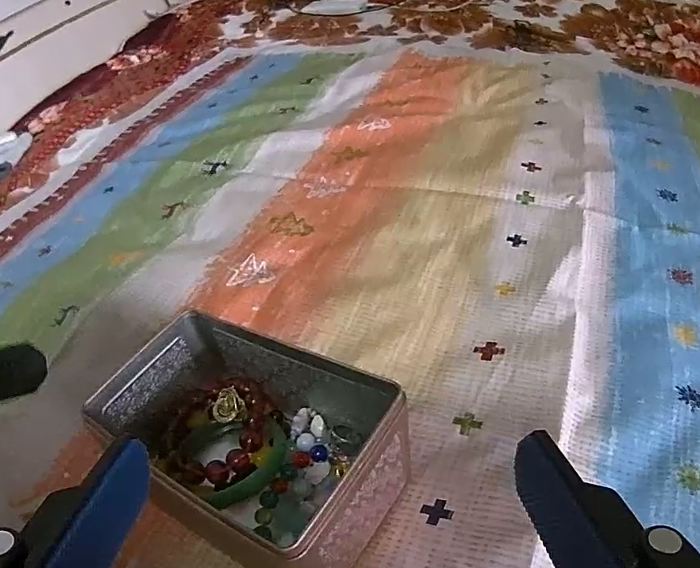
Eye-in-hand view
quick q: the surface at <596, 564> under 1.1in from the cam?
No
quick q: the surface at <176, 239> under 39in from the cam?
Yes
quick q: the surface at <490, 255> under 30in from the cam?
Yes
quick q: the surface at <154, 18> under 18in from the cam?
No
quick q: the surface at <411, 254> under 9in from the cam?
No
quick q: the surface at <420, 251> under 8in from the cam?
No
